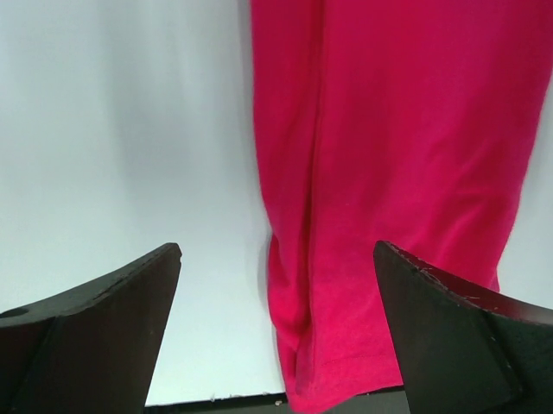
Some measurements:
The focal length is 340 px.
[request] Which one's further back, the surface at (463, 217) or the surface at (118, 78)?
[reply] The surface at (463, 217), it's more distant.
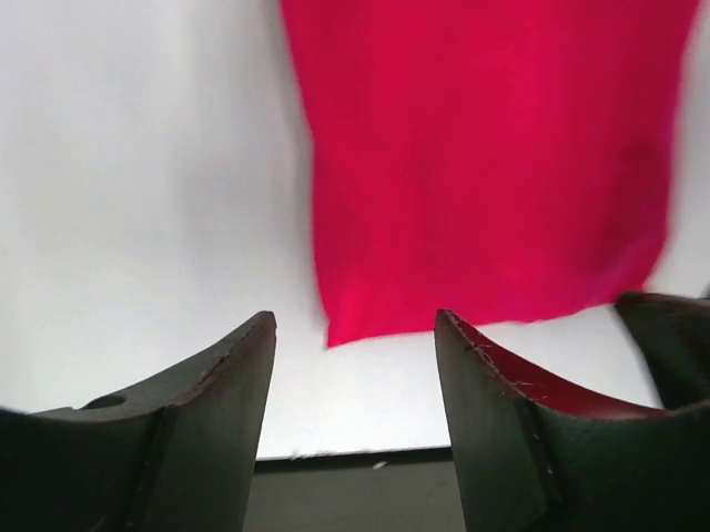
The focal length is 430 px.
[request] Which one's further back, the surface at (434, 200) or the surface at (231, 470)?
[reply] The surface at (434, 200), it's more distant.
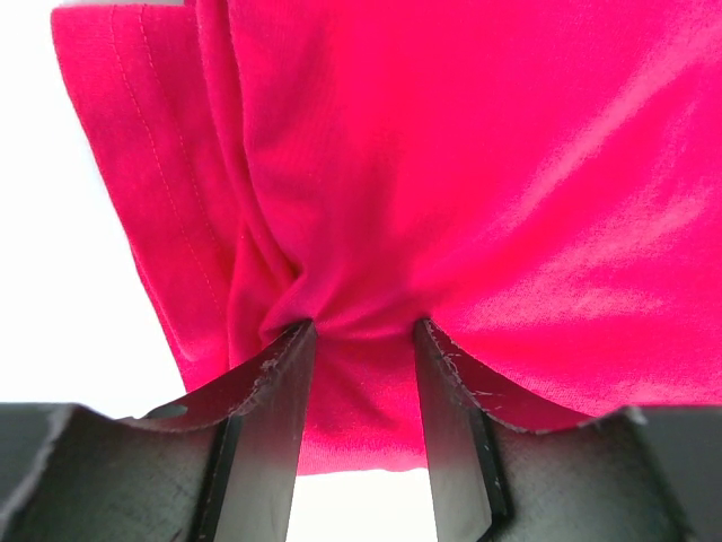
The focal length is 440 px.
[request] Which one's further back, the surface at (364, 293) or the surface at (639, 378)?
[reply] The surface at (639, 378), it's more distant.
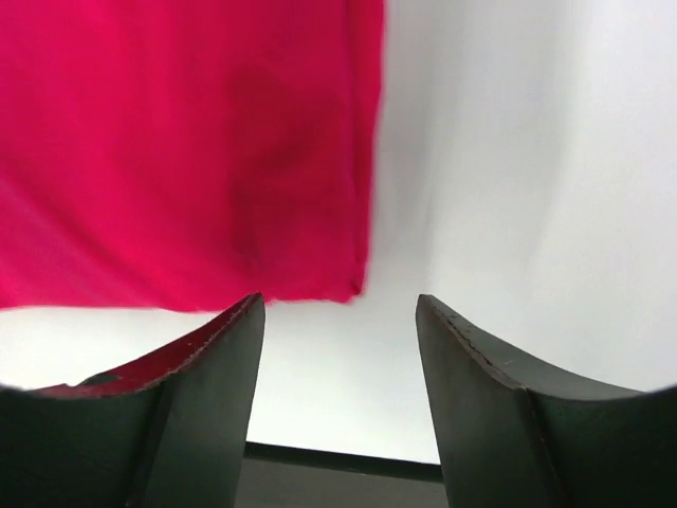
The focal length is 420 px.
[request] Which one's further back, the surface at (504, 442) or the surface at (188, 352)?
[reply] The surface at (188, 352), it's more distant.
